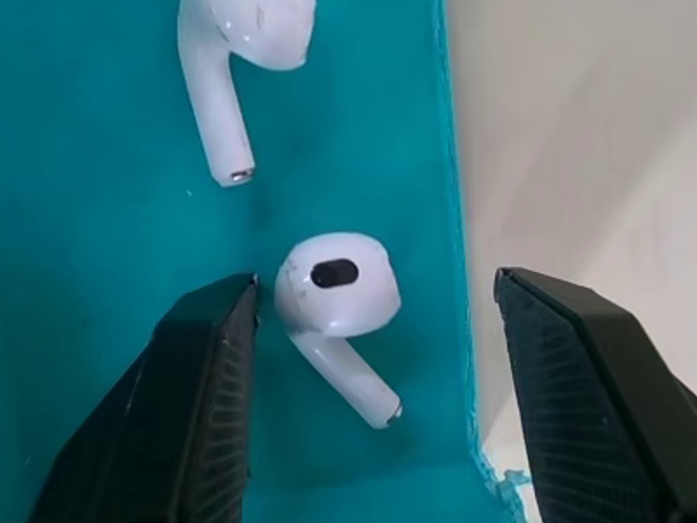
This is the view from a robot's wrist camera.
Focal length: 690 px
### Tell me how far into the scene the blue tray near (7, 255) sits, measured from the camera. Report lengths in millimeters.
103 mm.

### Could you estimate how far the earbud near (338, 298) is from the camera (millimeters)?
99 mm.

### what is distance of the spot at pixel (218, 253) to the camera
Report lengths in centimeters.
10.7 cm.

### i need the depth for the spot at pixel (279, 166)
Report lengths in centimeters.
10.5 cm.

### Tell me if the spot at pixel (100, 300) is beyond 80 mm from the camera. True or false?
True.

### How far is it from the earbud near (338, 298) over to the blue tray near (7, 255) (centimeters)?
5.1 cm.

